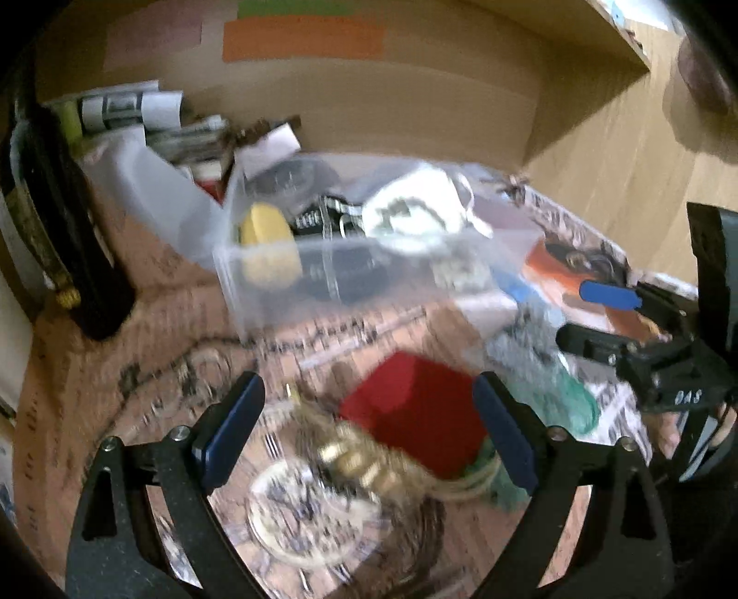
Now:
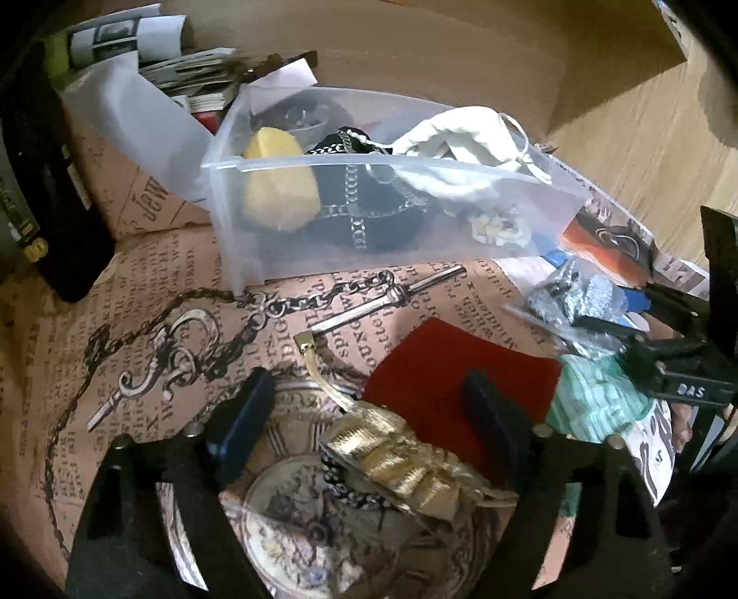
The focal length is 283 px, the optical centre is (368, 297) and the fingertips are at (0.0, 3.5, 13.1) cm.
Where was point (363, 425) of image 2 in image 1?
[334, 434]
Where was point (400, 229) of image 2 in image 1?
[370, 282]
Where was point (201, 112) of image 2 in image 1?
[203, 179]
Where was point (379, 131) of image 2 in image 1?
[356, 188]
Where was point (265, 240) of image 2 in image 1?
[262, 296]
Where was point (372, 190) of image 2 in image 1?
[344, 254]
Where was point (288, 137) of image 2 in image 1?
[275, 211]
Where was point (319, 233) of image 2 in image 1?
[304, 290]
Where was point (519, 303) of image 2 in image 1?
[474, 339]
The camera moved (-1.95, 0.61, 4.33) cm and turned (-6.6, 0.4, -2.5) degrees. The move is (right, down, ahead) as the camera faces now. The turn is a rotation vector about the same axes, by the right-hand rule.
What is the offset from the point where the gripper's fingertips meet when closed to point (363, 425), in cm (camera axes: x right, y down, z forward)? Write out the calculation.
In image 1: (334, 434)
Lens distortion: too large to triangulate
Depth ≈ 8.7 cm
Right of the camera ≈ -0.2 cm
Down from the camera ≈ 4.3 cm
From the fingertips = (right, down, depth) - fingertips = (-0.2, 4.3, 8.7) - (0.0, 3.5, 13.1) = (-0.2, 0.8, -4.4) cm
If I closed now, would that point be between the fingertips? maybe
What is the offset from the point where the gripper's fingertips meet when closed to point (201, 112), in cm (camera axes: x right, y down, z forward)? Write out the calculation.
In image 1: (203, 179)
Lens distortion: too large to triangulate
Depth ≈ 17.3 cm
Right of the camera ≈ -14.4 cm
Down from the camera ≈ -16.0 cm
From the fingertips = (right, down, depth) - fingertips = (-14.4, -16.0, 17.3) - (0.0, 3.5, 13.1) = (-14.4, -19.5, 4.2) cm
If I closed now, would that point be between the fingertips? no
